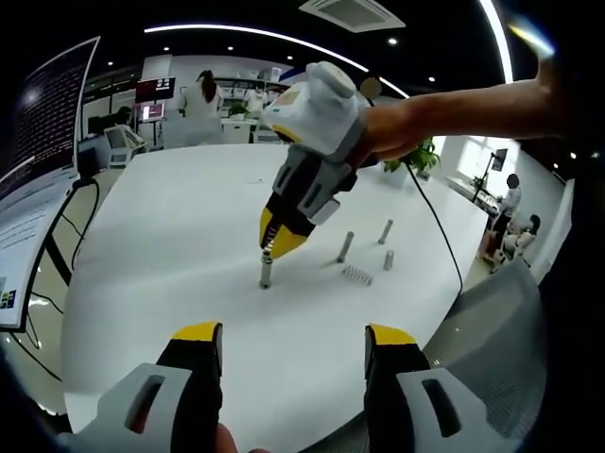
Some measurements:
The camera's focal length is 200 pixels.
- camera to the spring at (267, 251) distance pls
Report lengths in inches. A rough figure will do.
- Approx. 9 inches
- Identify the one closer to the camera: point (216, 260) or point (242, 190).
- Point (216, 260)
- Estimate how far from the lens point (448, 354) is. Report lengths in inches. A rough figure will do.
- Approx. 8 inches
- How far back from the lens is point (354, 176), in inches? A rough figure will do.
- Approx. 7 inches
